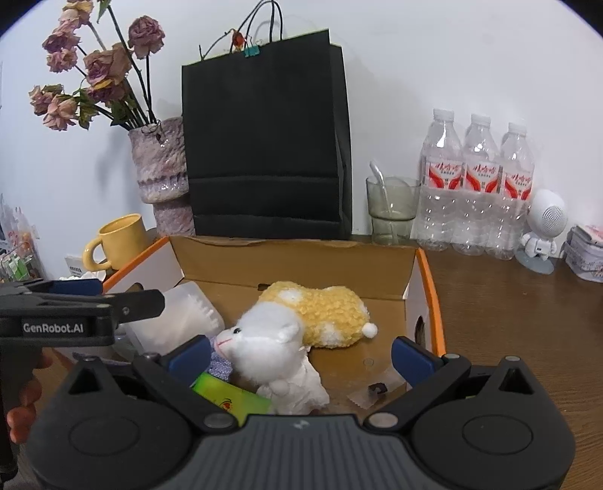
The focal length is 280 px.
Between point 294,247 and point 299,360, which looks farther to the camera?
point 294,247

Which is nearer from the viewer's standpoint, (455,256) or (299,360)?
(299,360)

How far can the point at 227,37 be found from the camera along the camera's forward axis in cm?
35.0

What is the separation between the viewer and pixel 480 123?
12.38 inches

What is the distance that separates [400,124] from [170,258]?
0.408m

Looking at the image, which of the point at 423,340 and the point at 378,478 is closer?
the point at 378,478

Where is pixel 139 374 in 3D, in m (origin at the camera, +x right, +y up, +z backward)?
(-0.051, -0.032, -0.071)

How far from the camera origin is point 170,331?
0.233m

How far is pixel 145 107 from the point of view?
408 mm

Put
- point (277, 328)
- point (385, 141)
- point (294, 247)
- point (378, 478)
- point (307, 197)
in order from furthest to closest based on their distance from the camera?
point (385, 141), point (307, 197), point (294, 247), point (277, 328), point (378, 478)

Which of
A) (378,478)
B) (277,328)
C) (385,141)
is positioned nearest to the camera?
(378,478)

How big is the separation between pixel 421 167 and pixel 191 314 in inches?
15.14

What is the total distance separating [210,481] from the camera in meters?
0.036

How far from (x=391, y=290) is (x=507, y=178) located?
0.263 meters

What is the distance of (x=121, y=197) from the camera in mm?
647

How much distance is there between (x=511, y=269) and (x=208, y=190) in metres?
0.512

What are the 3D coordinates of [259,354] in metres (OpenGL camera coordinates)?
(-0.030, -0.057, -0.184)

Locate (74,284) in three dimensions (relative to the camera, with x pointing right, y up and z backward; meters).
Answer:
(-0.208, -0.012, -0.191)

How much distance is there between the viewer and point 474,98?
0.320m

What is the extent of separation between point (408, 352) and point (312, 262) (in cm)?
21.6

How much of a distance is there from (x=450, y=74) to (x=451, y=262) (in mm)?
306

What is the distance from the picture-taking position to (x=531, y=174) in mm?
306

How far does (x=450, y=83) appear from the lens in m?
0.322
